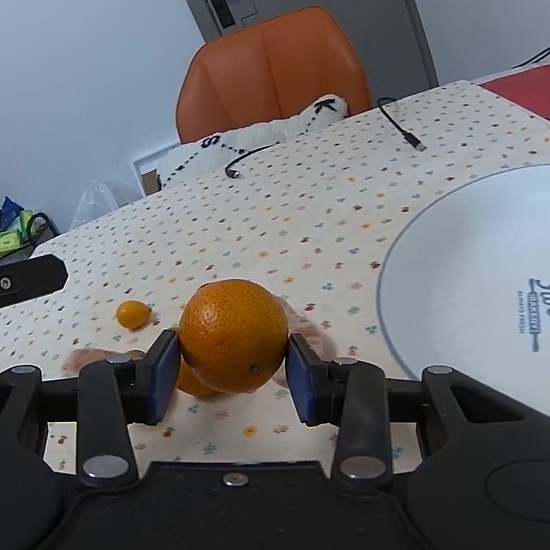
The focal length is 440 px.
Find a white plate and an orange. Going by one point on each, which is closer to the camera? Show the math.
White plate: pixel (546, 282), depth: about 20.5 cm
Orange: pixel (234, 326), depth: about 12.1 cm
Depths: 12.1 < 20.5
Answer: orange
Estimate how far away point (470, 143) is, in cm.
38.7
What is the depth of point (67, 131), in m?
1.771
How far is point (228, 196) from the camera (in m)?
0.515
